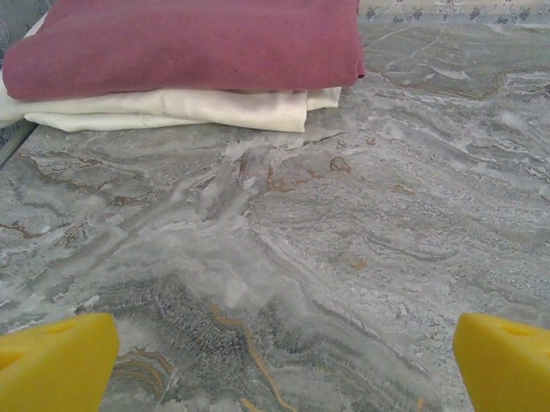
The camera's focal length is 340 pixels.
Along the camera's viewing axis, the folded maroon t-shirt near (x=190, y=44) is 22.1 cm out.
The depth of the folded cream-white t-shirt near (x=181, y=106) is 24.0 cm.
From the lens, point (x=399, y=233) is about 18.9 cm away.
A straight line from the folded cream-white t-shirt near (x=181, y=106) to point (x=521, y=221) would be 22.9 cm long.
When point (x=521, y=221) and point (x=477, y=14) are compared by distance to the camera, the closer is point (x=521, y=221).
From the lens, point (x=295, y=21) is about 22.2 cm away.
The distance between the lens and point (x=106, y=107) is 24.5 cm.
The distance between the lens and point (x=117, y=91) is 23.8 cm.
